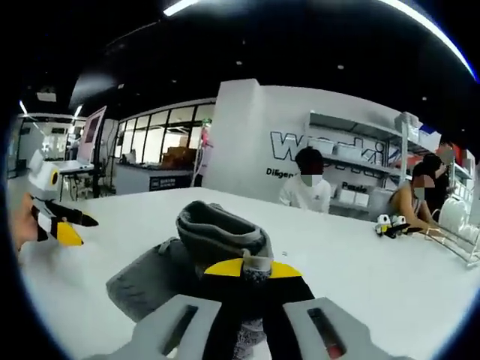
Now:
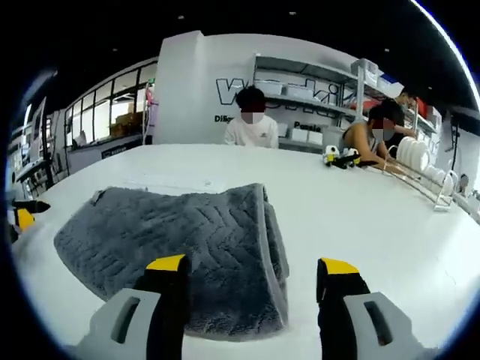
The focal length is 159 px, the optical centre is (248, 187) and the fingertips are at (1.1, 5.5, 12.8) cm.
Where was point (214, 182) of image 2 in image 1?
[289, 253]
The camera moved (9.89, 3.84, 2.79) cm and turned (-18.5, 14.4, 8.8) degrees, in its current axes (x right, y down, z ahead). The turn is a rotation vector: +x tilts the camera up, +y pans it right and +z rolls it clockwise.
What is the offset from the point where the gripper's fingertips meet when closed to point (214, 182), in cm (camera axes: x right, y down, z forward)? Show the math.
Match in image 1: (289, 253)
Lens distortion: too large to triangulate
Depth by eye ≈ 37.3 cm
Right of the camera = (x - centre x) * depth / focal length = (214 - 248) * 37.3 / 159 = -8.0 cm
Down from the camera = (y - centre y) * depth / focal length = (182 - 187) * 37.3 / 159 = -1.2 cm
From the fingertips = (right, down, depth) - fingertips = (-8.0, -1.2, 37.3) - (1.1, 5.5, 12.8) = (-9.1, -6.7, 24.5) cm
If I closed now, would that point be between the fingertips? no
